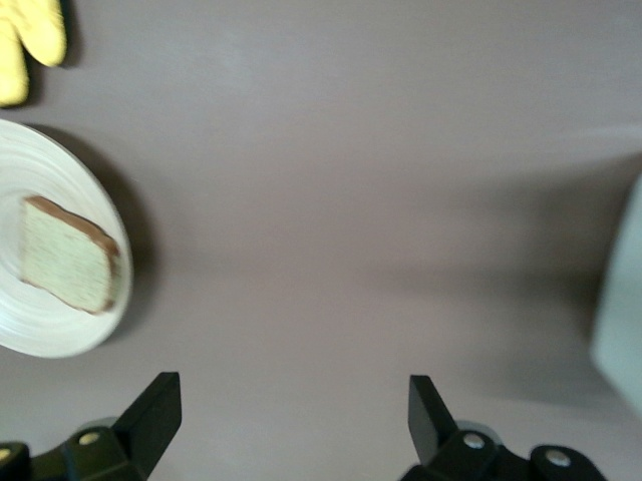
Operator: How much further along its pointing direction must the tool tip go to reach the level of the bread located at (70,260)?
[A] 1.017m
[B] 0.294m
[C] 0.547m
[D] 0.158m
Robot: B
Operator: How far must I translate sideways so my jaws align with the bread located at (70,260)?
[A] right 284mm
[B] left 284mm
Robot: B
